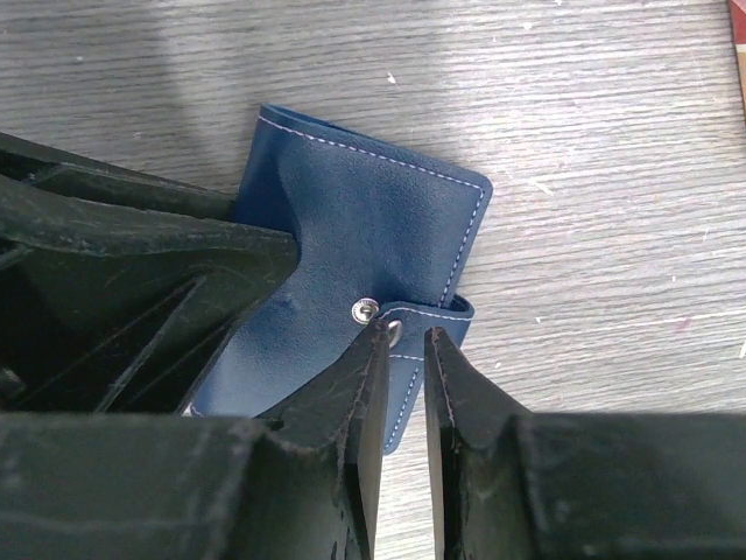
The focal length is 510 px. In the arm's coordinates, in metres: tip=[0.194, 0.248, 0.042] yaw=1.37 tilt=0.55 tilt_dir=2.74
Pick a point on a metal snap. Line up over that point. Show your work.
Metal snap: at (366, 306)
Where the gripper would land: (401, 321)
Error right in the picture ≈ -0.011 m
Error up in the picture ≈ 0.004 m
Picture right, in the arm's axes = (cos(yaw), sin(yaw)) = (cos(1.37), sin(1.37)) = (0.199, 0.980)
Picture up, in the arm's axes = (-sin(yaw), cos(yaw)) = (-0.980, 0.199)
Move = error right × picture right + error up × picture up = -0.011 × (0.199, 0.980) + 0.004 × (-0.980, 0.199) = (-0.006, -0.010) m
New position = tip + move = (0.194, 0.248) + (-0.006, -0.010) = (0.188, 0.238) m
Distance to move = √((-0.006)² + (-0.010)²) = 0.012 m
Lined up before the move (within 0.02 m)? 0.012 < 0.02, so yes
